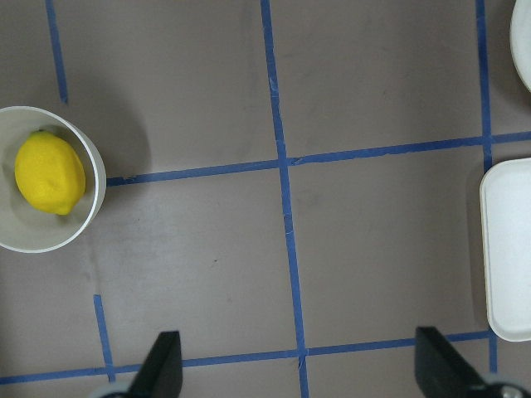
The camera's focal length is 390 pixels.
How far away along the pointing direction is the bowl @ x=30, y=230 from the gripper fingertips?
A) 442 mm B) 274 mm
B) 274 mm
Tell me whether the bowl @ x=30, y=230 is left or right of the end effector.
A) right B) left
B) left
